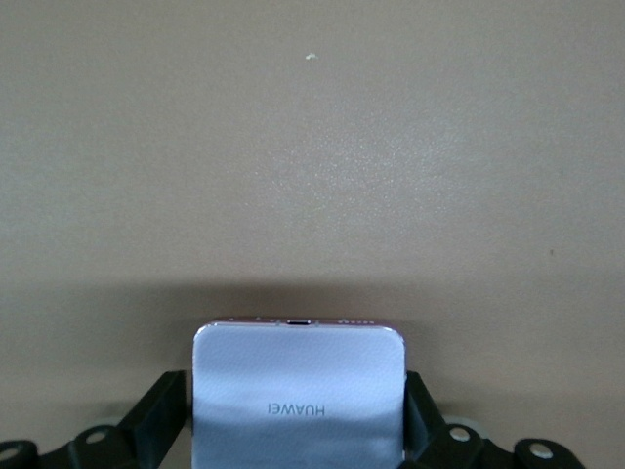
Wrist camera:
The camera is separated from the pale-lilac phone at (299, 366) by five inches.
